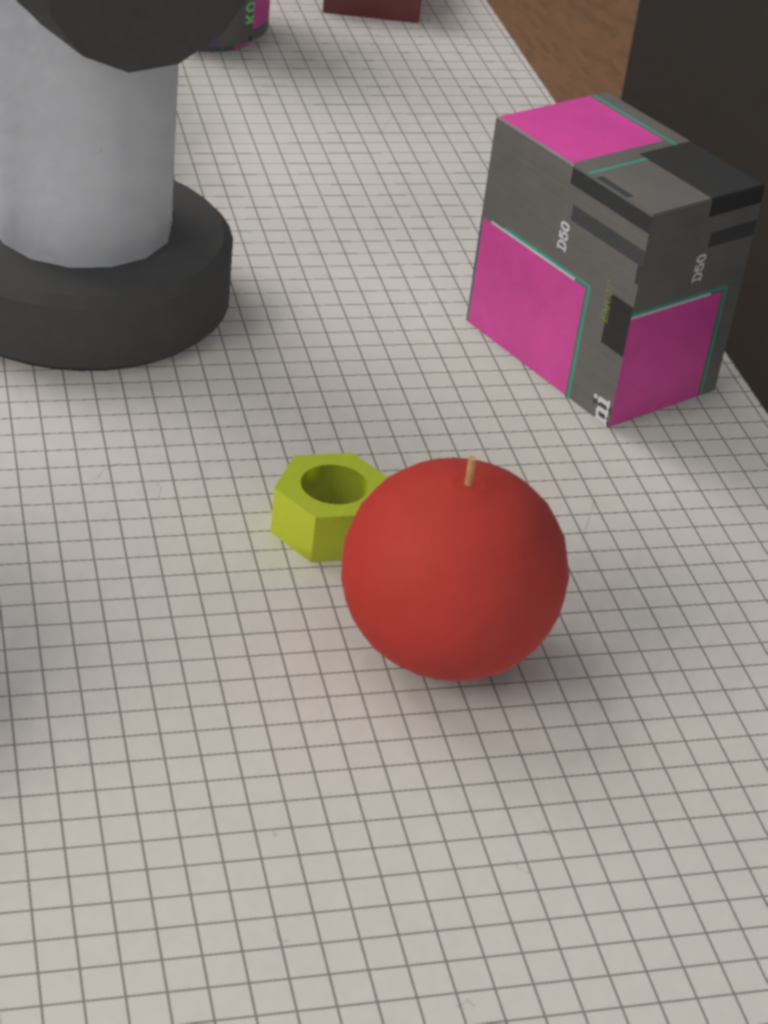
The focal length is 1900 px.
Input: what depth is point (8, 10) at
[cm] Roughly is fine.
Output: around 71 cm
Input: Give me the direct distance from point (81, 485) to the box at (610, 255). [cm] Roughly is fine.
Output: around 22 cm
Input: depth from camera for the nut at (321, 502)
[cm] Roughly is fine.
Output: around 68 cm
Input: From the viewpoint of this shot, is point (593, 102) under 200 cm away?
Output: yes
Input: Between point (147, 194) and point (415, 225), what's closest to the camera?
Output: point (147, 194)
